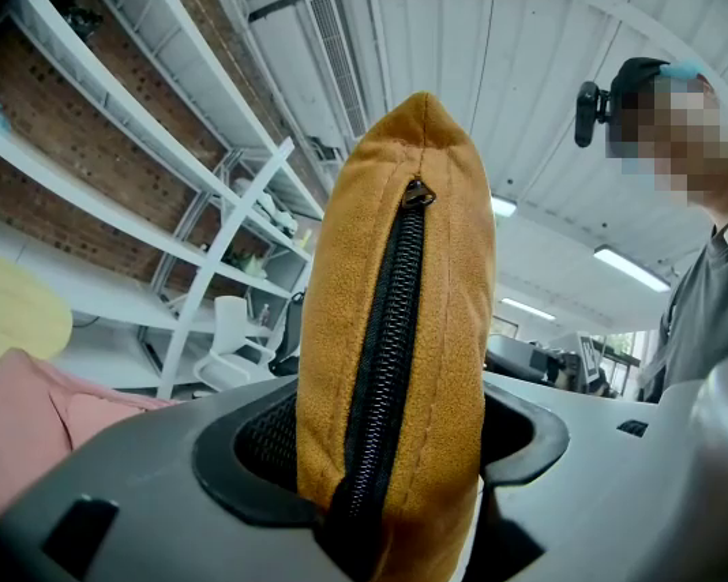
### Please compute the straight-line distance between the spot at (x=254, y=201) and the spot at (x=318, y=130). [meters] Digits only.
1.13

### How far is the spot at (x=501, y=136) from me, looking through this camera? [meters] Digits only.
1.20

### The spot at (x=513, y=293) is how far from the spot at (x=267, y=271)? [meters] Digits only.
4.15

